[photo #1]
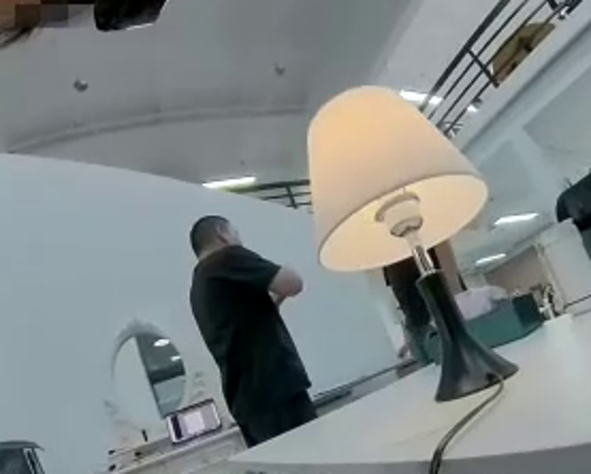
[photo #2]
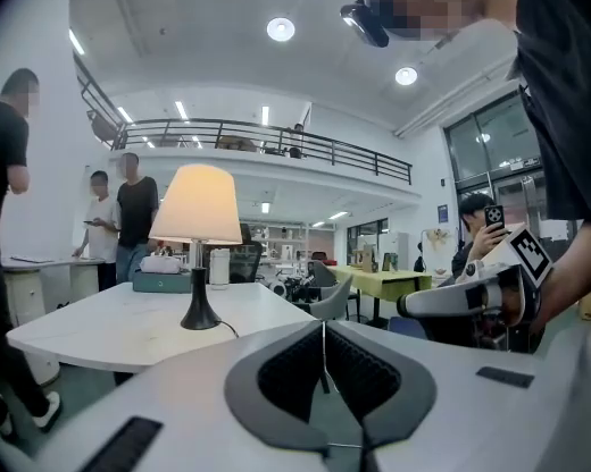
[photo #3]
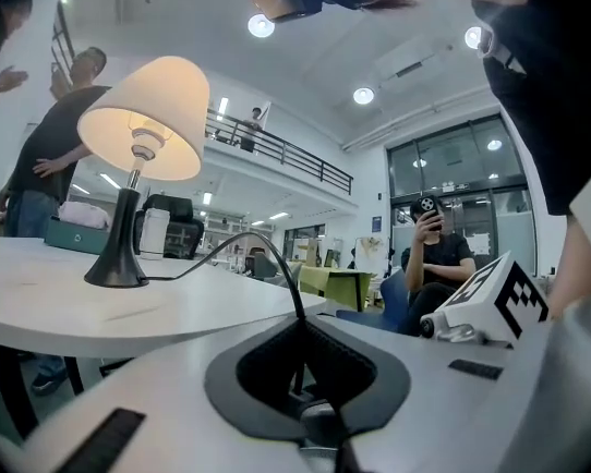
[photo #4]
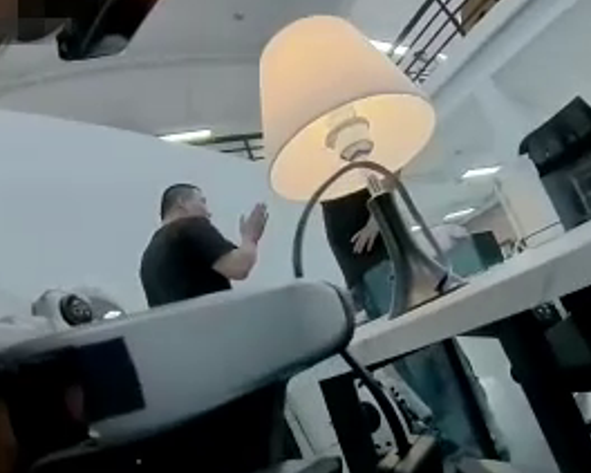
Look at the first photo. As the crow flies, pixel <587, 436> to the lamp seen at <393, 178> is 0.25 metres.
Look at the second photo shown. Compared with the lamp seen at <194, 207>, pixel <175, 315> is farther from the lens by 0.07 metres.
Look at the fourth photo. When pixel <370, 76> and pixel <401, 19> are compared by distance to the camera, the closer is pixel <370, 76>.
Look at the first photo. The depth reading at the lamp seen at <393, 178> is 0.29 metres.
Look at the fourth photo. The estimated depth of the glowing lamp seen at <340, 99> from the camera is 0.31 metres.
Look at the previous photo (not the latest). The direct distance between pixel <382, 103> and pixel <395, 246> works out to 4.02 metres.
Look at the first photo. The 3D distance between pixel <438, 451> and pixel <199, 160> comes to 6.83 metres.
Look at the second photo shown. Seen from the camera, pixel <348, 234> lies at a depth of 6.00 metres.
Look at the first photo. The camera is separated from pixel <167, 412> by 1.80 metres.
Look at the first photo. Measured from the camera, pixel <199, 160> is 6.50 metres away.
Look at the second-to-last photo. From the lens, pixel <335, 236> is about 5.31 metres away.
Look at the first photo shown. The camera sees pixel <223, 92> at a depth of 5.55 metres.
